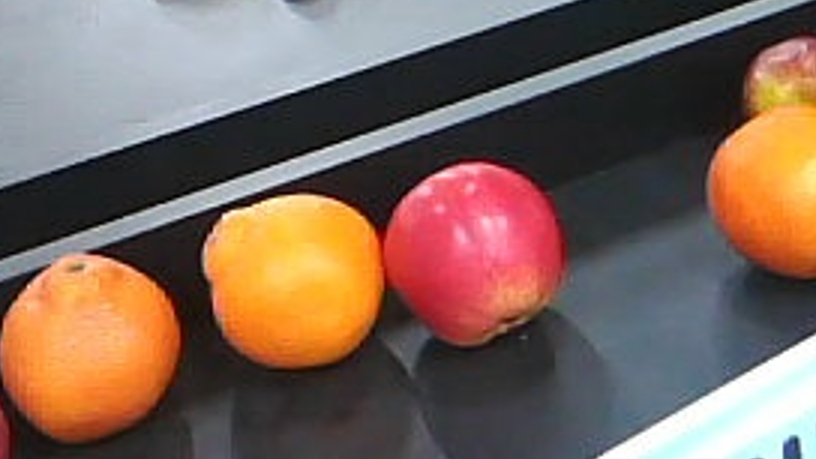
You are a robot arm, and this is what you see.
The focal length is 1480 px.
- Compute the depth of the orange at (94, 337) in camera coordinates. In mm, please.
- 740 mm.
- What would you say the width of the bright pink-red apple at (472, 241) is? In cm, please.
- 9.2 cm.
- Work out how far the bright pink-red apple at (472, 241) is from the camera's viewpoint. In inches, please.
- 29.7 in.
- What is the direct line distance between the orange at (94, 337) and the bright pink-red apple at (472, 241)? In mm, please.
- 194 mm.
